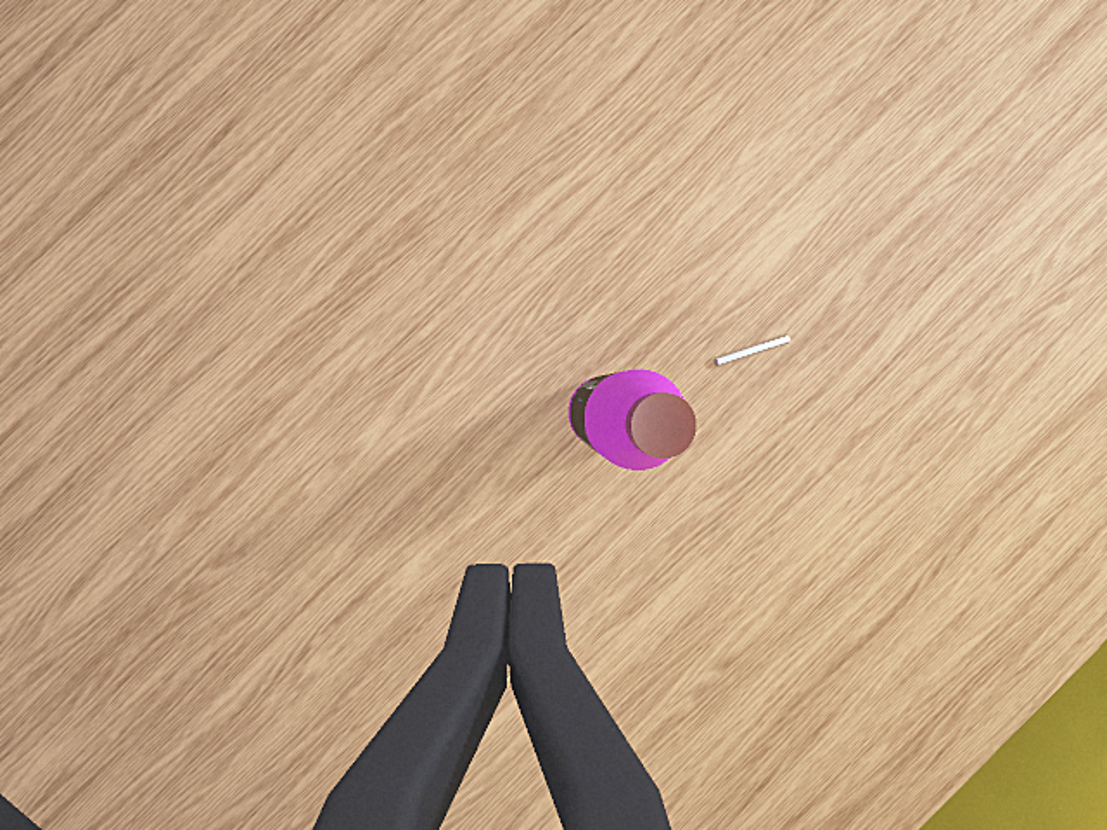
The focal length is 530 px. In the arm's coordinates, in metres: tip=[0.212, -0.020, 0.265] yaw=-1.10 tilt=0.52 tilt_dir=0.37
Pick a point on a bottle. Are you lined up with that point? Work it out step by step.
Bottle: at (646, 419)
Where the gripper would land: (516, 453)
Gap right in the picture ~ 0.058 m
Gap up in the picture ~ 0.033 m
Picture right, in the arm's axes = (cos(yaw), sin(yaw)) = (cos(-1.10), sin(-1.10)) = (0.454, -0.891)
Picture up, in the arm's axes = (-sin(yaw), cos(yaw)) = (0.891, 0.454)
Move = gap right * picture right + gap up * picture up = 0.058 * (0.454, -0.891) + 0.033 * (0.891, 0.454) = (0.056, -0.037) m
New position = tip + move = (0.212, -0.020) + (0.056, -0.037) = (0.268, -0.057) m
Length of the move = sqrt(0.056**2 + (-0.037)**2) = 0.067 m
Lined up (within 0.02 m)? 0.067 >= 0.02, so no
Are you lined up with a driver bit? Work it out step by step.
Driver bit: at (751, 350)
Where the gripper would land: (516, 453)
Gap right in the picture ~ 0.179 m
Gap up in the picture ~ 0.076 m
Picture right, in the arm's axes = (cos(yaw), sin(yaw)) = (cos(-1.10), sin(-1.10)) = (0.454, -0.891)
Picture up, in the arm's axes = (-sin(yaw), cos(yaw)) = (0.891, 0.454)
Move = gap right * picture right + gap up * picture up = 0.179 * (0.454, -0.891) + 0.076 * (0.891, 0.454) = (0.149, -0.125) m
New position = tip + move = (0.212, -0.020) + (0.149, -0.125) = (0.361, -0.145) m
Length of the move = sqrt(0.149**2 + (-0.125)**2) = 0.194 m
Lined up (within 0.02 m)? 0.194 >= 0.02, so no
